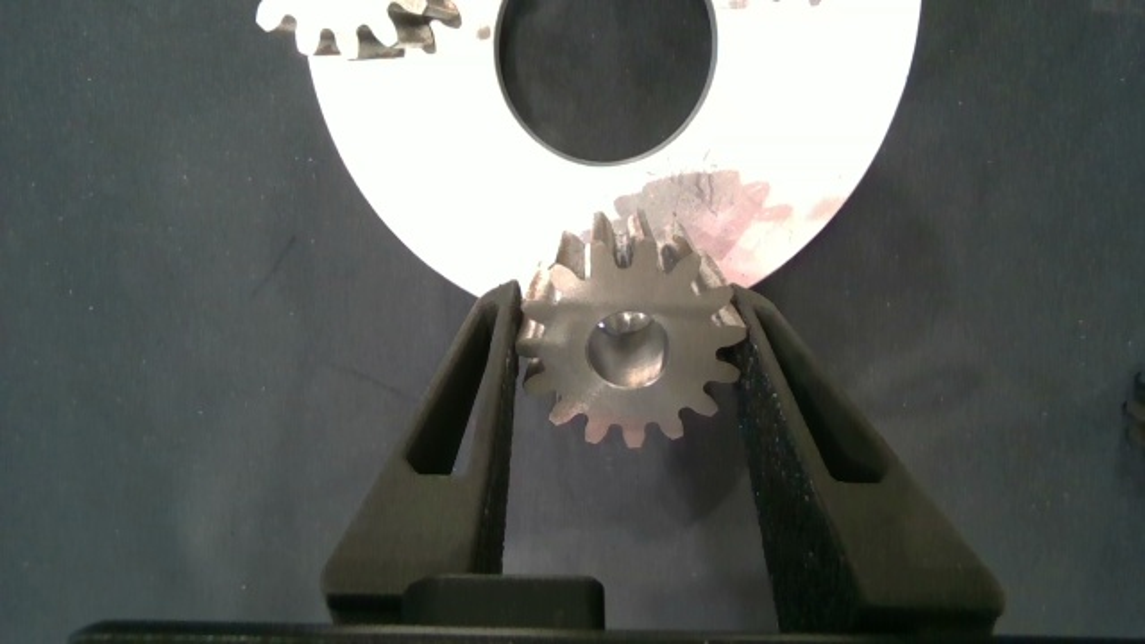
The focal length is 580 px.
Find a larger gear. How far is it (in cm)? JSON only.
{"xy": [662, 328], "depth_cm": 11.0}
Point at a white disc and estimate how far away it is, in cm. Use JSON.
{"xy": [474, 194], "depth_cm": 15.4}
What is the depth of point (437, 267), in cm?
16.2
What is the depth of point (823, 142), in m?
0.148
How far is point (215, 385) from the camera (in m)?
0.188
